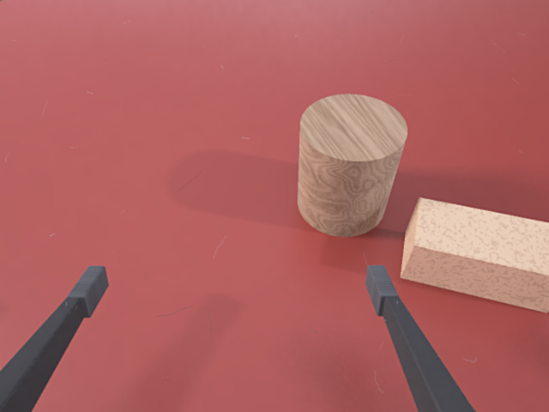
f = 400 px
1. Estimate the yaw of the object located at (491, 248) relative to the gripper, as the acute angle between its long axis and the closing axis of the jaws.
18°
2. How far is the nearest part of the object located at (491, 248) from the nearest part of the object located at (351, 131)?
1.5 cm
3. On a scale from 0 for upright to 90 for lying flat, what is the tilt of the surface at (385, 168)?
0°
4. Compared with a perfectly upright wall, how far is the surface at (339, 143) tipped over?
90°
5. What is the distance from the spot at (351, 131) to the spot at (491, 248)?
8.1 cm
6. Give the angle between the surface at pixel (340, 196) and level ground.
90°
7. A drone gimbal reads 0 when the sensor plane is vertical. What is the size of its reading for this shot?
50°
